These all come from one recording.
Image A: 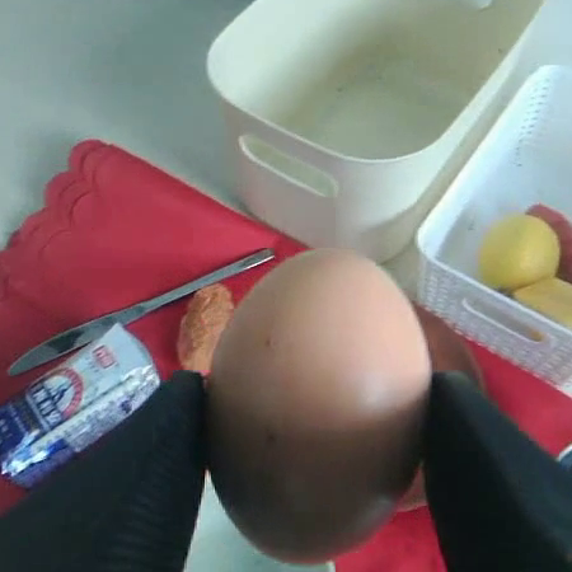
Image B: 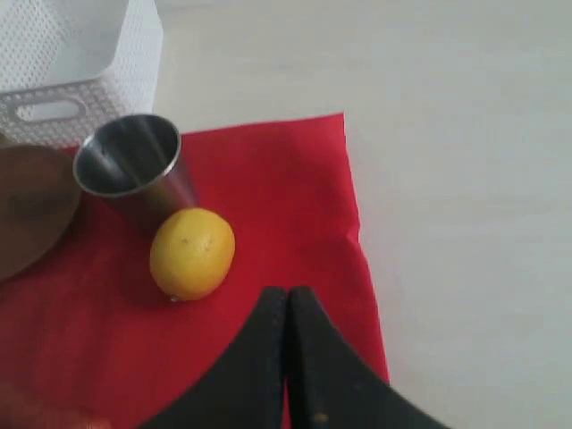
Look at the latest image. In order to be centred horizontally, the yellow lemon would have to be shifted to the right.
